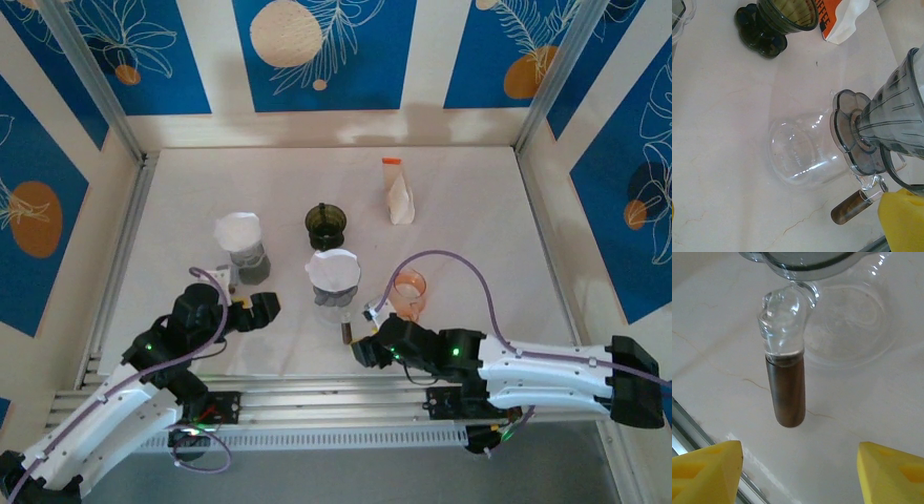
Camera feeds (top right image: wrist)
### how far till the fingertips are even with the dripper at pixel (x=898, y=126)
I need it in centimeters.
The dripper at pixel (x=898, y=126) is 7.2 centimeters ahead.

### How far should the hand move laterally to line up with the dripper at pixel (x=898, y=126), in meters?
0.094 meters to the right, more or less.

